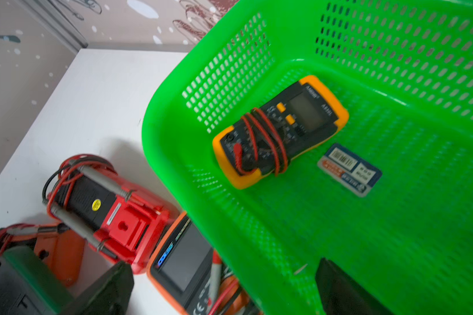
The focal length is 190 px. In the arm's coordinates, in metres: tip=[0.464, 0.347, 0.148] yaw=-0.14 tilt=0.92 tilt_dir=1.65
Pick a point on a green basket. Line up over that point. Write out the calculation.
Green basket: pixel (393, 258)
Where the gripper would land: (239, 266)
Gap right in the picture ≈ 0.126 m
Gap up in the picture ≈ 0.005 m
Picture right, in the arm's axes = (cos(yaw), sin(yaw)) = (cos(-0.14), sin(-0.14)) = (0.990, -0.140)
Picture up, in the arm's axes = (-sin(yaw), cos(yaw)) = (0.140, 0.990)
Move = gap right × picture right + gap up × picture up = 0.126 × (0.990, -0.140) + 0.005 × (0.140, 0.990) = (0.125, -0.013) m
Goal = tip + move = (0.464, 0.347) + (0.125, -0.013) = (0.589, 0.334) m
Length of the move = √(0.125² + (-0.013)²) = 0.126 m
Already lined up (within 0.02 m)? 0.126 ≥ 0.02, so no
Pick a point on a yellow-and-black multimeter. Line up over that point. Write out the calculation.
Yellow-and-black multimeter: pixel (279, 129)
Where the gripper would land: (239, 266)
Gap right in the picture ≈ 0.039 m
Gap up in the picture ≈ 0.120 m
Picture right, in the arm's axes = (cos(yaw), sin(yaw)) = (cos(-0.14), sin(-0.14)) = (0.990, -0.140)
Picture up, in the arm's axes = (-sin(yaw), cos(yaw)) = (0.140, 0.990)
Move = gap right × picture right + gap up × picture up = 0.039 × (0.990, -0.140) + 0.120 × (0.140, 0.990) = (0.055, 0.113) m
Goal = tip + move = (0.464, 0.347) + (0.055, 0.113) = (0.519, 0.460) m
Length of the move = √(0.055² + 0.113²) = 0.126 m
Already lined up (within 0.02 m)? 0.126 ≥ 0.02, so no
